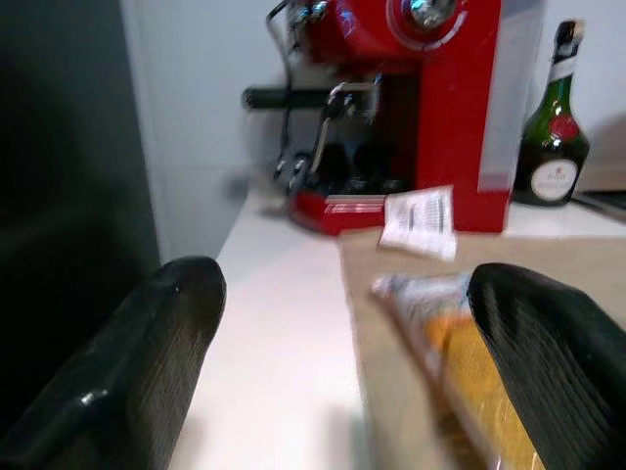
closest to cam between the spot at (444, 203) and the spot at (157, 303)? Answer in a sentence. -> Comparing the spot at (444, 203) with the spot at (157, 303), the nearer to the camera is the spot at (157, 303).
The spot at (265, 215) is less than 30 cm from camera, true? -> no
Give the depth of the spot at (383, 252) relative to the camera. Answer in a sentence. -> The distance between the camera and the spot at (383, 252) comes out to 38.2 cm.
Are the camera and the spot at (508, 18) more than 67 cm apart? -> no
